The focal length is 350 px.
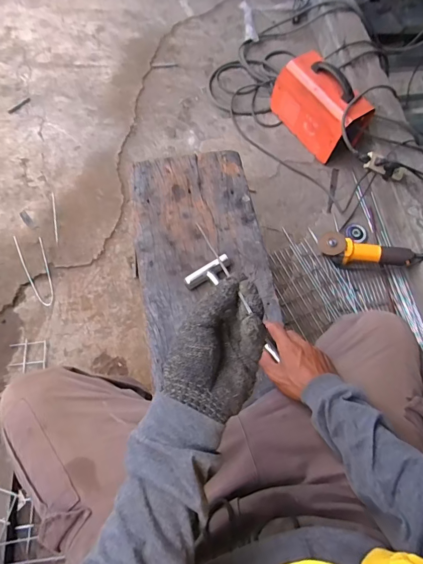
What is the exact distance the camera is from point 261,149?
1296mm

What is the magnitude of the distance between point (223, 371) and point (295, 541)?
19.2 centimetres

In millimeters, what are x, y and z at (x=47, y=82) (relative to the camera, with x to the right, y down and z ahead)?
(-656, -802, 1403)

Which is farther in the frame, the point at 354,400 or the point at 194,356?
the point at 354,400

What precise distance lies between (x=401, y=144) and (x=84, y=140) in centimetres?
110.6

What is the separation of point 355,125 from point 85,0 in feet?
4.464

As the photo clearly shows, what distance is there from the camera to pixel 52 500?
0.430 metres

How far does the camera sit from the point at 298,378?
501 millimetres

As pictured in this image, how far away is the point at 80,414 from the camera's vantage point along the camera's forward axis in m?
0.477

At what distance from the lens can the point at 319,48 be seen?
1483mm

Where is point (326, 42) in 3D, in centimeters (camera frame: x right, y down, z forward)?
(46.8, -97.3, 142.4)

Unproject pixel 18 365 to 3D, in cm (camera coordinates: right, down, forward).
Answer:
(-54.7, 23.5, 99.0)

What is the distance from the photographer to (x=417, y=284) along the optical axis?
1058 millimetres

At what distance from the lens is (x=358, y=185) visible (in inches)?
49.41

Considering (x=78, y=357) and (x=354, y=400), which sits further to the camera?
(x=78, y=357)

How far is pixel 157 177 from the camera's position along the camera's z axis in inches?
29.45

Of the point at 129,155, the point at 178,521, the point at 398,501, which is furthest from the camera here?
the point at 129,155

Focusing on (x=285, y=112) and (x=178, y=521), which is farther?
(x=285, y=112)

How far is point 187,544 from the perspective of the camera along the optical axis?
28.4 cm

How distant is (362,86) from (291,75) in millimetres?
346

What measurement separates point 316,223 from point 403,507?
943 mm

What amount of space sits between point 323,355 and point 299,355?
0.146 feet

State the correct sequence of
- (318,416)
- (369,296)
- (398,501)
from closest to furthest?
(398,501) < (318,416) < (369,296)
